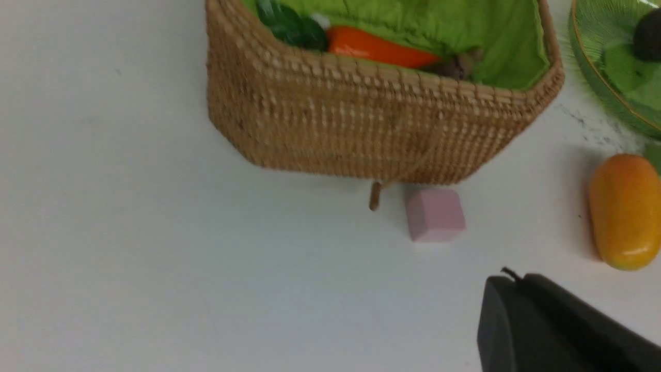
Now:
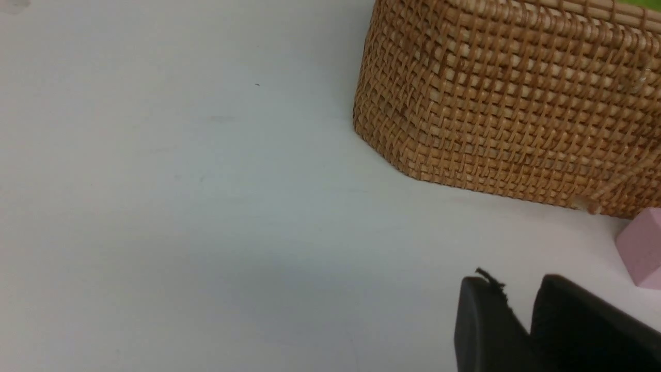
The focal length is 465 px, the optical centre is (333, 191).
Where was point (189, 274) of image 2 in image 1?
[79, 274]
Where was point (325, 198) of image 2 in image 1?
[184, 194]
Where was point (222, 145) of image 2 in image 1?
[95, 150]
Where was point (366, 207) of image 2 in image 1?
[218, 198]
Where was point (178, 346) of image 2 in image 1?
[78, 329]
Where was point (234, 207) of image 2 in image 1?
[109, 212]
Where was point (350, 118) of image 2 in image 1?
[205, 106]
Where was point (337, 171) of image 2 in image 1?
[195, 166]
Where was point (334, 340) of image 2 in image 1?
[188, 311]
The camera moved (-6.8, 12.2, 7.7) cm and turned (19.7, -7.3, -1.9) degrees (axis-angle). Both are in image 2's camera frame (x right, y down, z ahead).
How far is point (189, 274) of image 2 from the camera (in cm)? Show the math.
In image 1: (79, 274)
Lens distortion: small
Without the rotation = (79, 274) rotated by (-19.7, 7.3, 1.9) degrees = (120, 437)
Disparity in y = 437 - 274 = 163 px
Pixels from centre = 437 - 191 = 246 px
Depth = (focal length · move down - pixels from centre · move ahead) / disparity = (465 · 12.2 - 246 · 7.7) / 163 = (5673 - 1894.2) / 163 = 3778.8 / 163 = 23.2 cm
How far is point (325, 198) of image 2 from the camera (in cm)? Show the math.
In image 1: (184, 194)
Lens distortion: small
Without the rotation = (184, 194) rotated by (-19.7, 7.3, 1.9) degrees = (238, 354)
Disparity in y = 354 - 198 = 156 px
Pixels from centre = 354 - 191 = 163 px
Depth = (focal length · move down - pixels from centre · move ahead) / disparity = (465 · 12.2 - 163 · 7.7) / 156 = (5673 - 1255.1) / 156 = 4417.9 / 156 = 28.3 cm
